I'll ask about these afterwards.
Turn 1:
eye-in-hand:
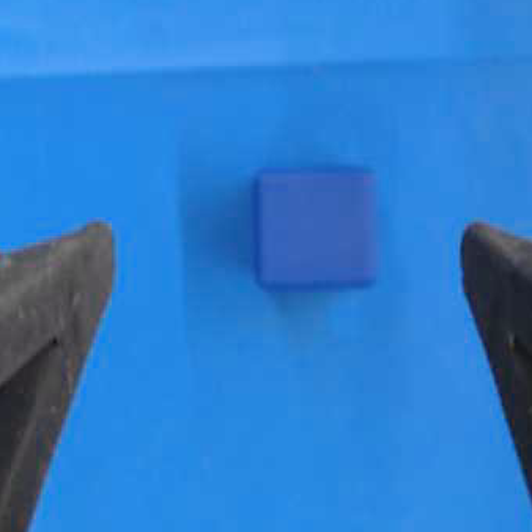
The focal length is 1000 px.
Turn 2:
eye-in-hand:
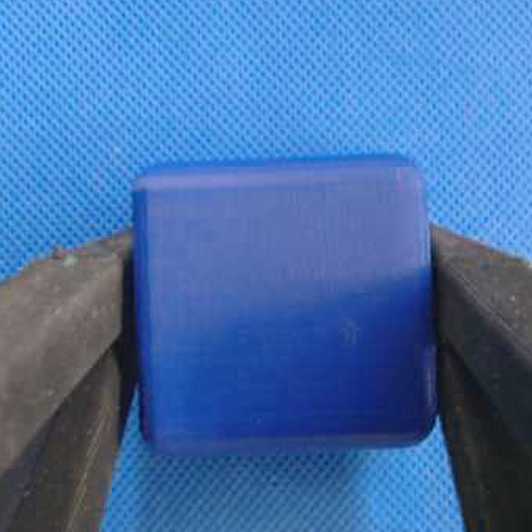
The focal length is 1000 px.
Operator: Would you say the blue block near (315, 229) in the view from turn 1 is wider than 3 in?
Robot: no
